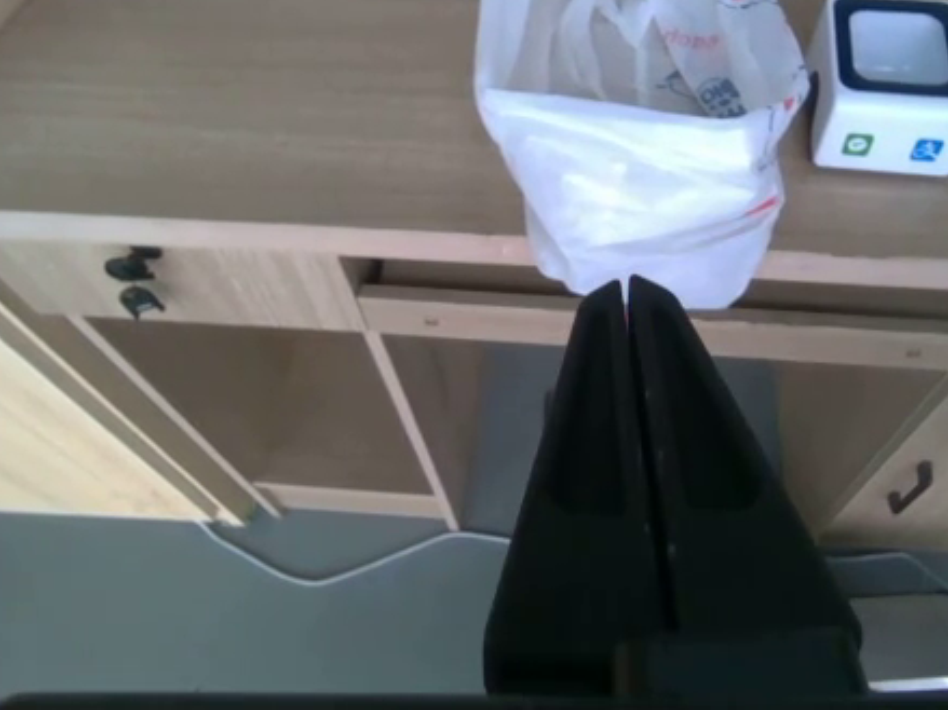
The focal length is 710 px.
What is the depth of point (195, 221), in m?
0.45
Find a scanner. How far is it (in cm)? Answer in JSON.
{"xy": [901, 80], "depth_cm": 43.7}
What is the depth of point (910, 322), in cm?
51.5
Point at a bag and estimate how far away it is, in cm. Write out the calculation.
Position in the image: (631, 128)
Edge pixels: (482, 121), (791, 121)
Apparent size = 791 - 482 = 309 px
Physical size: about 16.4 cm
Depth = focal length * physical size / apparent size = 710 * 16.4 / 309 = 37.7 cm
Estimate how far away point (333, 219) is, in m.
0.45
